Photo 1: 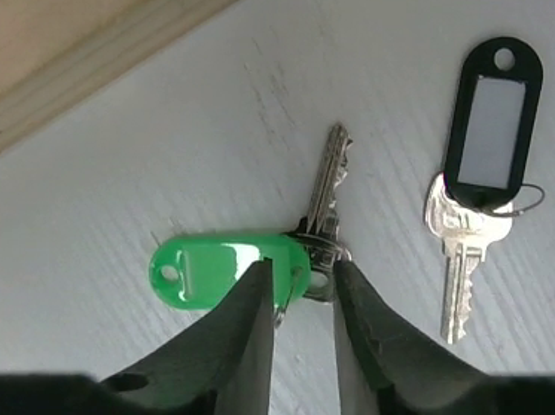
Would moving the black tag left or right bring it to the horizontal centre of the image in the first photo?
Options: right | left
left

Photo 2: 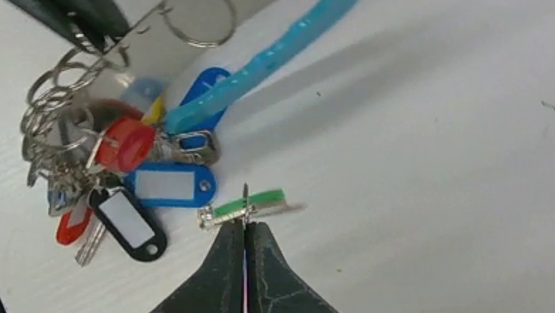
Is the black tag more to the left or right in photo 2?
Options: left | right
left

